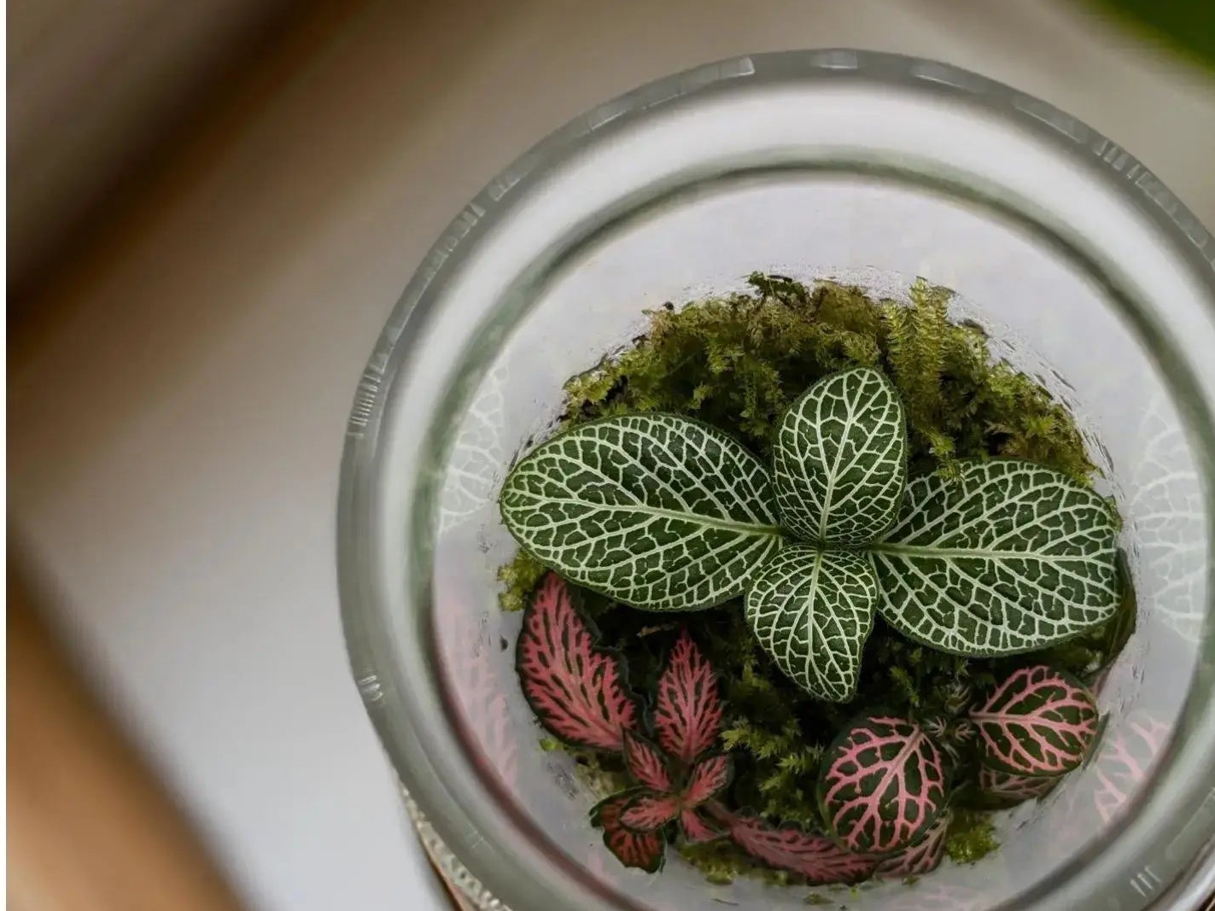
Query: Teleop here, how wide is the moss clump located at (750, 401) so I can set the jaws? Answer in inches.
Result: I'd put it at 2.3 inches.
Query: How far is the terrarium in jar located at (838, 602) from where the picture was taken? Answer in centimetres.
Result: It's about 24.2 centimetres away.
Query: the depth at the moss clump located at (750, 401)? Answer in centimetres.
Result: It's 25.8 centimetres away.
